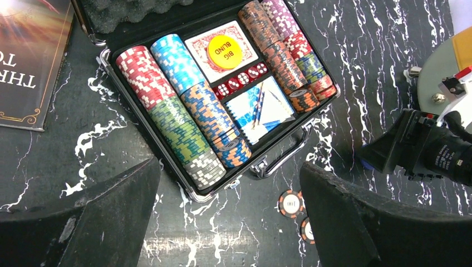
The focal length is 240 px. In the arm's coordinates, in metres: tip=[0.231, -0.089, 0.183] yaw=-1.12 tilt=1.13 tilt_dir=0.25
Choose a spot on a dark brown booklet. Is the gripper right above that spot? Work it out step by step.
Dark brown booklet: pixel (35, 19)
Spot straight below the gripper: (181, 174)
Error right in the image ≈ -0.166 m
Error up in the image ≈ 0.167 m
Image right, in the arm's axes = (cos(yaw), sin(yaw)) = (cos(-1.12), sin(-1.12)) = (0.436, -0.900)
Image up, in the arm's axes = (-sin(yaw), cos(yaw)) = (0.900, 0.436)
Move = error right × image right + error up × image up = -0.166 × (0.436, -0.900) + 0.167 × (0.900, 0.436) = (0.078, 0.222) m
Goal = tip + move = (0.231, -0.089) + (0.078, 0.222) = (0.309, 0.133) m
Length of the move = √(0.078² + 0.222²) = 0.235 m
Lined up (within 0.02 m)? 0.235 ≥ 0.02, so no
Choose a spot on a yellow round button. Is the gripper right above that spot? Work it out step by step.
Yellow round button: pixel (225, 52)
Spot straight below the gripper: (181, 174)
Error right in the image ≈ 0.050 m
Error up in the image ≈ 0.163 m
Image right, in the arm's axes = (cos(yaw), sin(yaw)) = (cos(-1.12), sin(-1.12)) = (0.436, -0.900)
Image up, in the arm's axes = (-sin(yaw), cos(yaw)) = (0.900, 0.436)
Move = error right × image right + error up × image up = 0.050 × (0.436, -0.900) + 0.163 × (0.900, 0.436) = (0.168, 0.026) m
Goal = tip + move = (0.231, -0.089) + (0.168, 0.026) = (0.399, -0.063) m
Length of the move = √(0.168² + 0.026²) = 0.170 m
Lined up (within 0.02 m)? 0.170 ≥ 0.02, so no
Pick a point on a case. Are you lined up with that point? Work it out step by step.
Case: pixel (187, 20)
Spot straight below the gripper: (181, 174)
Error right in the image ≈ -0.002 m
Error up in the image ≈ 0.195 m
Image right, in the arm's axes = (cos(yaw), sin(yaw)) = (cos(-1.12), sin(-1.12)) = (0.436, -0.900)
Image up, in the arm's axes = (-sin(yaw), cos(yaw)) = (0.900, 0.436)
Move = error right × image right + error up × image up = -0.002 × (0.436, -0.900) + 0.195 × (0.900, 0.436) = (0.175, 0.087) m
Goal = tip + move = (0.231, -0.089) + (0.175, 0.087) = (0.406, -0.002) m
Length of the move = √(0.175² + 0.087²) = 0.195 m
Lined up (within 0.02 m)? 0.195 ≥ 0.02, so no
